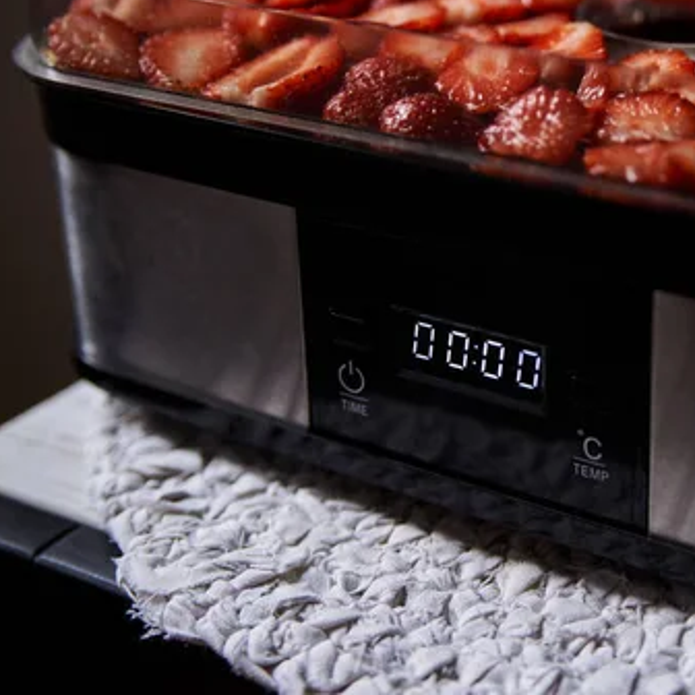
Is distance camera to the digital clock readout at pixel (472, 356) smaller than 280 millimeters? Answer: Nope
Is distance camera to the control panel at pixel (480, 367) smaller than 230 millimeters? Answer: Nope
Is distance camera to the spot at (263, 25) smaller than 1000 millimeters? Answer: Yep
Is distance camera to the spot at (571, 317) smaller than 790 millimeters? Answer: Yep
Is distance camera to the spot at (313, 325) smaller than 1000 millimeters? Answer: Yep
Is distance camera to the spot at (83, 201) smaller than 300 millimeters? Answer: Nope
